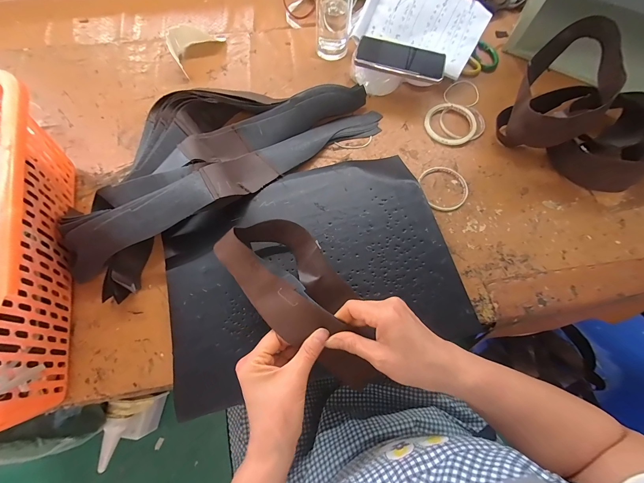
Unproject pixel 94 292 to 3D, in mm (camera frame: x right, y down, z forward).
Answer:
(-331, 75, 407)

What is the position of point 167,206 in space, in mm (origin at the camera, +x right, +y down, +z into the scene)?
(-211, -47, 382)

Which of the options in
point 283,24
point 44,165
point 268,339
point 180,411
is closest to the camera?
point 268,339

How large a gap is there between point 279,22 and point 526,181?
657 mm

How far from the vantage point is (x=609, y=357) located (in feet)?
3.304

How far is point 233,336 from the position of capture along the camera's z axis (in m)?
0.375

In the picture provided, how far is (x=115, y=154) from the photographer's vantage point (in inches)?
19.57

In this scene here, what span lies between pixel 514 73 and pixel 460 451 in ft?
2.237

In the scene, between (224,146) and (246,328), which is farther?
(224,146)

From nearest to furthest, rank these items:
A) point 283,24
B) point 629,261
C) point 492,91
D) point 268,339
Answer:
1. point 268,339
2. point 629,261
3. point 492,91
4. point 283,24

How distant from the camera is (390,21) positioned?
564 mm

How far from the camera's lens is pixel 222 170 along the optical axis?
427 mm

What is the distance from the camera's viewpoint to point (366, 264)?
0.415 metres

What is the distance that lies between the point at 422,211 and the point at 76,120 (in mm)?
645

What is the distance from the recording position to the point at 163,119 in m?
0.472

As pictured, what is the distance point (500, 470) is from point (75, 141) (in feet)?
2.414

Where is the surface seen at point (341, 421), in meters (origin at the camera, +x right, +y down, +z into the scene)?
(0.028, 0.265, 0.412)

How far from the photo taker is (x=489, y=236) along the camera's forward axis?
0.458m

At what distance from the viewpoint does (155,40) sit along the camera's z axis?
24.10 inches

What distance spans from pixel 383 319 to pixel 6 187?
41.6 cm

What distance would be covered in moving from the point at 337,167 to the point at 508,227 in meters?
0.301

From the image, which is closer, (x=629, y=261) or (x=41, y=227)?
(x=41, y=227)

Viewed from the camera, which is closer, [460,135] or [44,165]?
[44,165]
